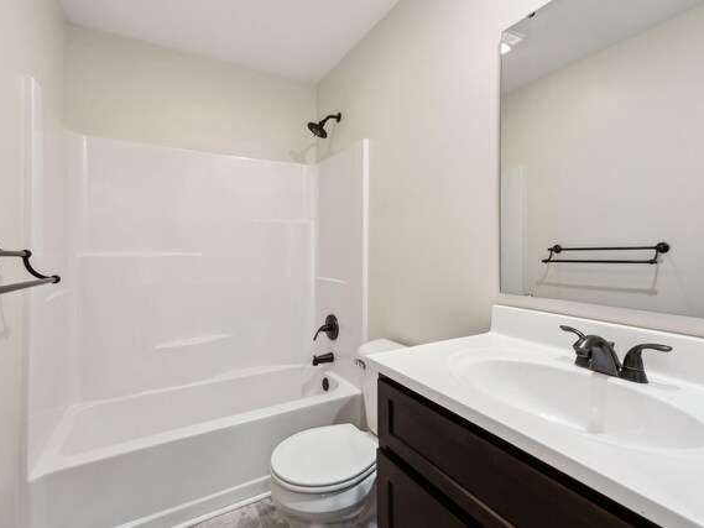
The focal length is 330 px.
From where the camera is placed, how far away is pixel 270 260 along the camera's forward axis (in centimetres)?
230

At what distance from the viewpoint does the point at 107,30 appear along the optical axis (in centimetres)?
183

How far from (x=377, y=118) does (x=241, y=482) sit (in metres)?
1.93

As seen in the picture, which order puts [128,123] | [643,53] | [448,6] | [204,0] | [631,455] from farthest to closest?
[128,123] > [204,0] > [448,6] > [643,53] > [631,455]

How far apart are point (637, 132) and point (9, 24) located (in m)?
1.88

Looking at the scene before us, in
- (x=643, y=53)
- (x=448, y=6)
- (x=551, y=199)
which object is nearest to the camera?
(x=643, y=53)

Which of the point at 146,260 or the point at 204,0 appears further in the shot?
the point at 146,260

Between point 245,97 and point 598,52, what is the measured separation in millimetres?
1993

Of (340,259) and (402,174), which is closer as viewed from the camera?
(402,174)

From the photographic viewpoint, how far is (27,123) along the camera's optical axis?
3.87ft

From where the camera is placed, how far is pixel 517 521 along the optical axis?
1.79 ft

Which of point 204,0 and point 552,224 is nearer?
point 552,224

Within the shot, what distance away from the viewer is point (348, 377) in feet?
6.37

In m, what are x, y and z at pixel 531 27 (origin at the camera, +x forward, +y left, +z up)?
(1.05, -0.57, 0.75)

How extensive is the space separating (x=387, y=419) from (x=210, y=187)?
71.9 inches

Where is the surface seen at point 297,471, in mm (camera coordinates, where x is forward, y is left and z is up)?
(1179, 196, -747)

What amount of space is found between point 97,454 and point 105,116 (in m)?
1.72

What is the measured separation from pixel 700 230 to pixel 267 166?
213 centimetres

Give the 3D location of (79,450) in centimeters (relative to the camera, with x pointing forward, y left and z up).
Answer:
(159, 132, -91)

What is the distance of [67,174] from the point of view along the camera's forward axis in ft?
5.59

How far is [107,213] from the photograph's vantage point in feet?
6.06

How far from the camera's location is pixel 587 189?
94 centimetres

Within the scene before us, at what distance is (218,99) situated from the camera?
2141 millimetres
